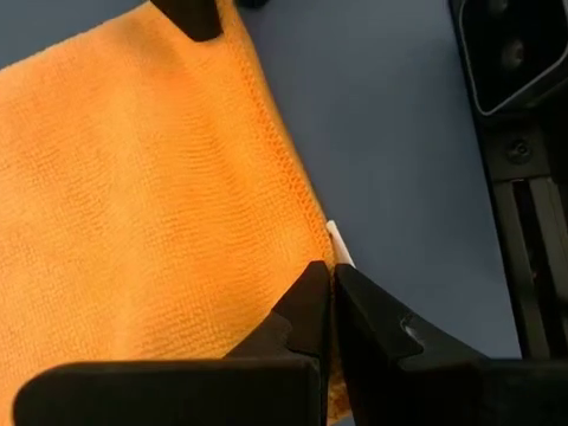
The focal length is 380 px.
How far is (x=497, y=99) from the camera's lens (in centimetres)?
11.8

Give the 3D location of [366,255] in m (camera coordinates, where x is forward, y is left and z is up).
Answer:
(0.134, -0.029, -0.015)

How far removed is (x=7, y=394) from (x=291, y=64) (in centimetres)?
15.6

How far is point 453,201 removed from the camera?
0.448ft

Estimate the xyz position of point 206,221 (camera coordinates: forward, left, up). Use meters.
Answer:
(0.133, 0.027, -0.003)

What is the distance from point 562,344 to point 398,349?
9.7 cm

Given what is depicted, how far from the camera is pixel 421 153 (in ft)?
0.46

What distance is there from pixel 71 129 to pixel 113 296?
0.07 meters

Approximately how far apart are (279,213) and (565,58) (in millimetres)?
89

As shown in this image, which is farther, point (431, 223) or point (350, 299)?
point (431, 223)

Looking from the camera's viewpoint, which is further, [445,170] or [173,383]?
[445,170]

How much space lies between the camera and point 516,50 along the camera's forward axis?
0.348 feet

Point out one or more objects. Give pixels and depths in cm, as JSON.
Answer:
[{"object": "white label", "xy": [336, 246], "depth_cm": 12.9}]

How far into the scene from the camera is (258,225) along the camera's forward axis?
0.432 feet

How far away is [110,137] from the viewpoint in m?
0.14

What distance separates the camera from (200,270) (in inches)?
5.01

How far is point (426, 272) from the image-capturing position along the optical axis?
0.433 feet
